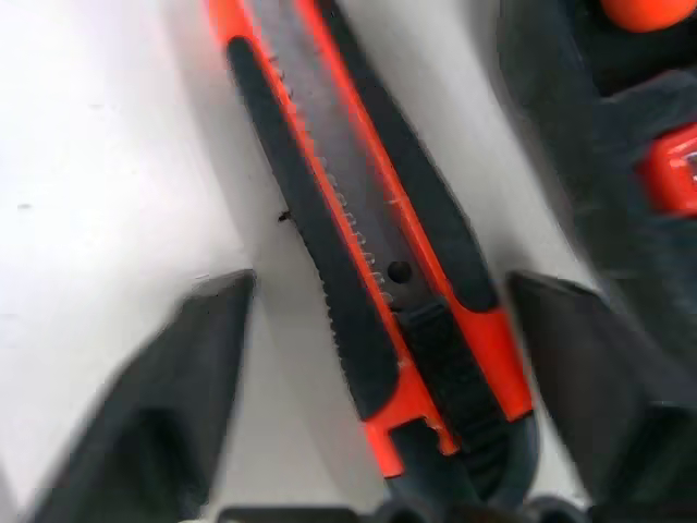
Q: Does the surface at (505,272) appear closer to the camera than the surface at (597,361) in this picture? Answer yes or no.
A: no
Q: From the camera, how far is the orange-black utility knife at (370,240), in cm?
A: 9.2
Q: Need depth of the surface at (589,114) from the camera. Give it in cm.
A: 8.9
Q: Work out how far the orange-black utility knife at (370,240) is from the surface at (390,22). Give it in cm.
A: 5.8
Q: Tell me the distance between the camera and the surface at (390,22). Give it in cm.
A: 10.7
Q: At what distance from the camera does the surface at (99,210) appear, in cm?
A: 10.2
